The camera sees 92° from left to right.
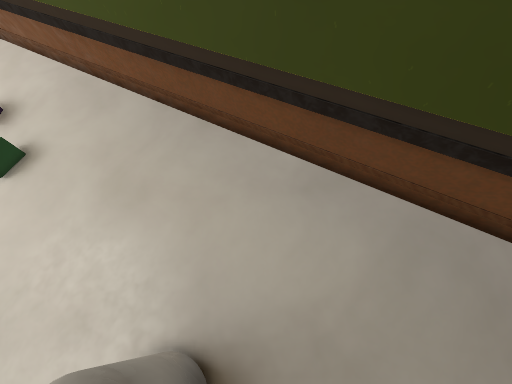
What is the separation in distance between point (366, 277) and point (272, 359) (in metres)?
0.33

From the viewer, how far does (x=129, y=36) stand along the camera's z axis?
892 millimetres

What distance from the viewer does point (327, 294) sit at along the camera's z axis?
0.68 metres

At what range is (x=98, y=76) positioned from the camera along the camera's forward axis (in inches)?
52.69

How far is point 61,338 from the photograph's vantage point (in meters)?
0.69

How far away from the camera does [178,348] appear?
64.8 cm

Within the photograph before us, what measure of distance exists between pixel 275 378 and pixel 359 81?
0.73m

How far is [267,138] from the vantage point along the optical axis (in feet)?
3.21

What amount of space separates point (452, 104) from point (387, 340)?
1.852ft

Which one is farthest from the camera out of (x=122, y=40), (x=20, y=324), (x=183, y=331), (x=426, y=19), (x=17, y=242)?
(x=122, y=40)

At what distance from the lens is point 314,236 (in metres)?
0.76

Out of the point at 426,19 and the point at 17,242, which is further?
the point at 17,242

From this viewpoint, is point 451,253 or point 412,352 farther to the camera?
point 451,253

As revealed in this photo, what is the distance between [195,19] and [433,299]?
97.8 cm

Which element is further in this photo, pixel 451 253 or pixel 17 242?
pixel 17 242

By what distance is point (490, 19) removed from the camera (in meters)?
0.38

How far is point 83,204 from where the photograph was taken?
0.89 m

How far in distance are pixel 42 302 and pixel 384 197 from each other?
3.622ft

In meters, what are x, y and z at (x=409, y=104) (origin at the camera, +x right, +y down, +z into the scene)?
(0.341, -0.194, 0.547)

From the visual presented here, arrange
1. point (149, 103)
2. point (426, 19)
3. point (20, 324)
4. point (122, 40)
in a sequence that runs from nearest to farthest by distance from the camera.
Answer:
point (426, 19), point (20, 324), point (122, 40), point (149, 103)

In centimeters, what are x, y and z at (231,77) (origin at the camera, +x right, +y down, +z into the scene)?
(-7.8, -36.3, 78.1)

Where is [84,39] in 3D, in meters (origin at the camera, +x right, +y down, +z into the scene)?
(-0.768, -0.683, 1.102)

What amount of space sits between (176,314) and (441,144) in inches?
32.06
